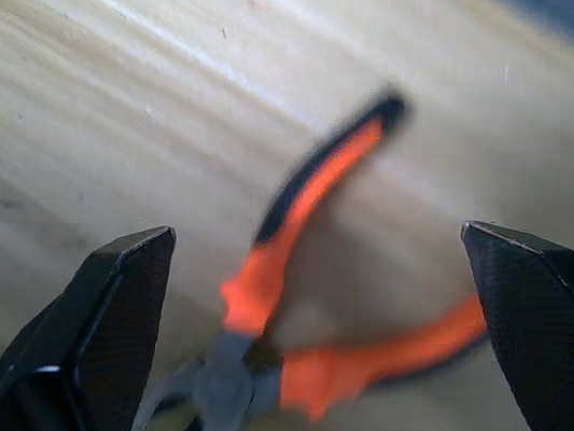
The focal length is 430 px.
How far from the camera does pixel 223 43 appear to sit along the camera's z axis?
0.540ft

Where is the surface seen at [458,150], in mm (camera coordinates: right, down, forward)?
(67, -25, 165)

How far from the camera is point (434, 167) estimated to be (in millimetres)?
163

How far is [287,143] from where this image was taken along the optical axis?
158 millimetres

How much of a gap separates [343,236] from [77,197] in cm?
9.7

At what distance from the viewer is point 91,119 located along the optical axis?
0.156 metres

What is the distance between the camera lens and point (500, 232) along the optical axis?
9.1 centimetres

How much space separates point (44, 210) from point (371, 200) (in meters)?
0.118

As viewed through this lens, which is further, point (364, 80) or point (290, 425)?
point (364, 80)

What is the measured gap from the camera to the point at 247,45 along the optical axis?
165mm

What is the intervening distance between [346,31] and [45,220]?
0.135m

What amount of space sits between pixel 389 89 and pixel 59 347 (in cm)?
14.6

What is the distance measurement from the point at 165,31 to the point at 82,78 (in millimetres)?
37

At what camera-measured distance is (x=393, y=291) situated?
6.05 inches

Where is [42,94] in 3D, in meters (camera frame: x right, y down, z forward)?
(-0.092, -0.046, 0.155)

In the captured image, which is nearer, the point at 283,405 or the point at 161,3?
the point at 283,405

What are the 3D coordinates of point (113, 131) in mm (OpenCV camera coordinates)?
(-65, -31, 155)

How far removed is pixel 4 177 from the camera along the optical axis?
14.9cm

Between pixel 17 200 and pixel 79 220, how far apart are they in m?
0.023

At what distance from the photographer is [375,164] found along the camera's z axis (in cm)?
16.1

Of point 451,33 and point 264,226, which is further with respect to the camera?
point 451,33
